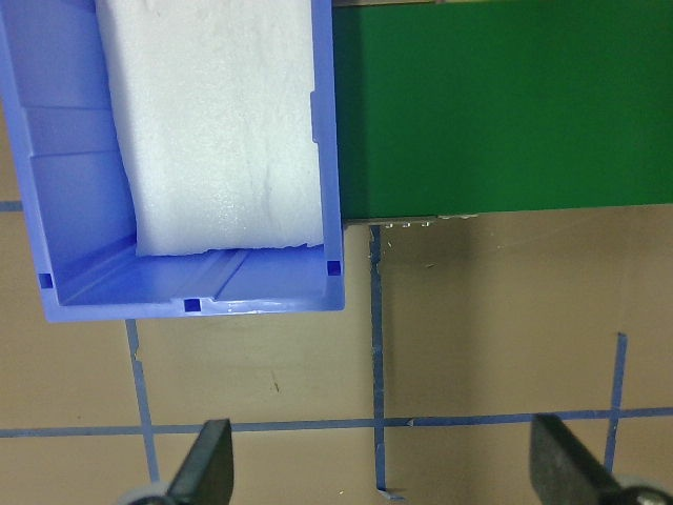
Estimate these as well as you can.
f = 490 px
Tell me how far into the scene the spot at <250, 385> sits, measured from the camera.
About 49.4 centimeters.
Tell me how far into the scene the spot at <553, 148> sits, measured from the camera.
About 36.0 centimeters.
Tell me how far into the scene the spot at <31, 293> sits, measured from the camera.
About 47.0 centimeters.
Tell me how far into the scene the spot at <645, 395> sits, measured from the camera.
About 49.3 centimeters.
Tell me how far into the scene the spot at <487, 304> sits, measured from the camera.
About 46.9 centimeters.
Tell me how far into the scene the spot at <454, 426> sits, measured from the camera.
About 50.3 centimeters.
